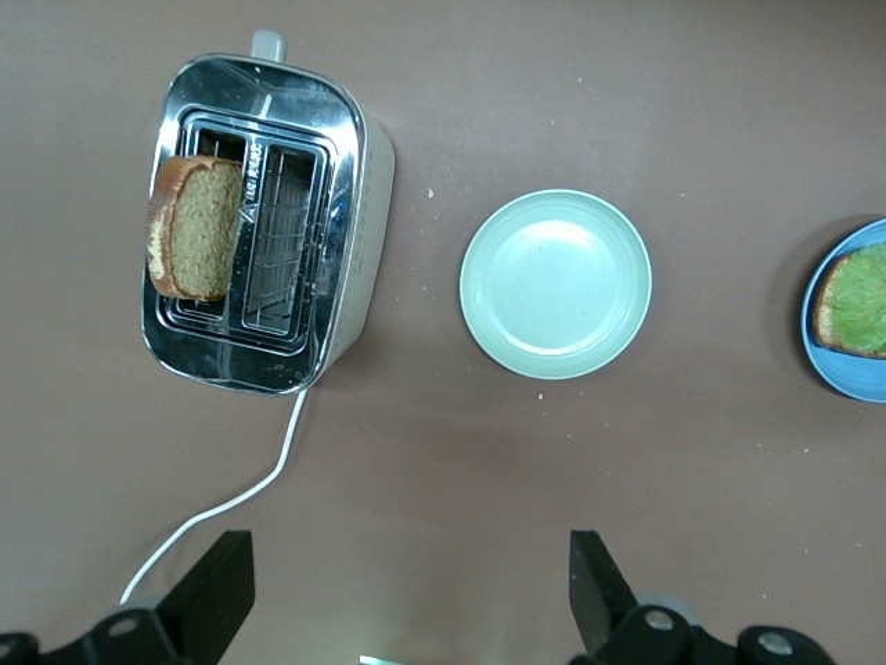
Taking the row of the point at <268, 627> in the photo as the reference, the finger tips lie above it.
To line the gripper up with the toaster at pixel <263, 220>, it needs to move 130 mm to the left.
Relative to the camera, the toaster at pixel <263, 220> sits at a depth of 408 mm.
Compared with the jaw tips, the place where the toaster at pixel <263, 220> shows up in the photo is higher.
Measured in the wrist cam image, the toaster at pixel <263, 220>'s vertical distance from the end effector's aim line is 130 mm up.
